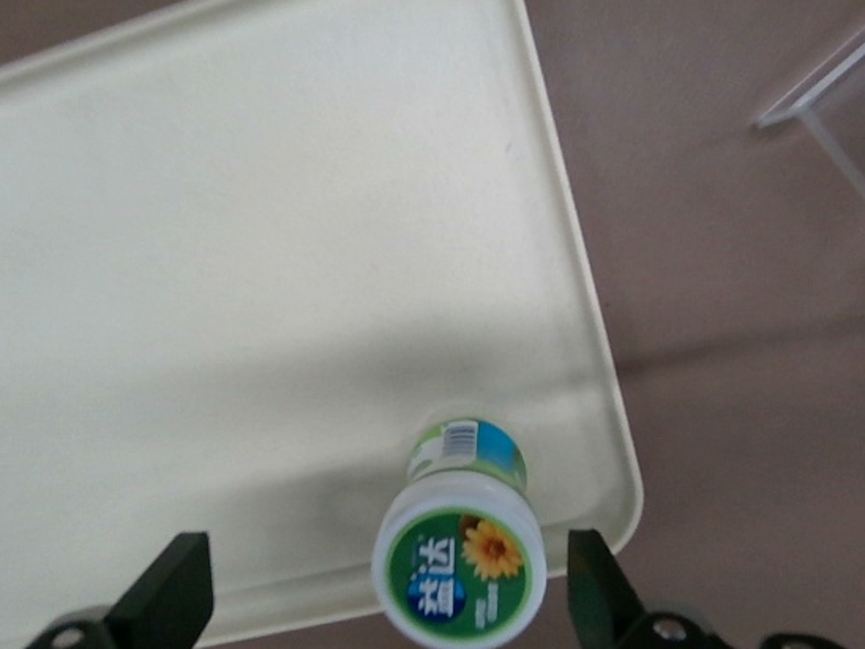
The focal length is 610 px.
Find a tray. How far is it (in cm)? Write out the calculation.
Pixel: (248, 232)
Edge pixels: (162, 12), (294, 627)
Size in pixels = √((294 - 162)² + (627 - 12)²) = 629 px
True size ≈ 28.0 cm
Depth = focal length · true size / size in pixels = 610 · 28.0 / 629 = 27.2 cm
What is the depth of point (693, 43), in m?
0.237
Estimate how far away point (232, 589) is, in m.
0.288
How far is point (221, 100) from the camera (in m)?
0.255
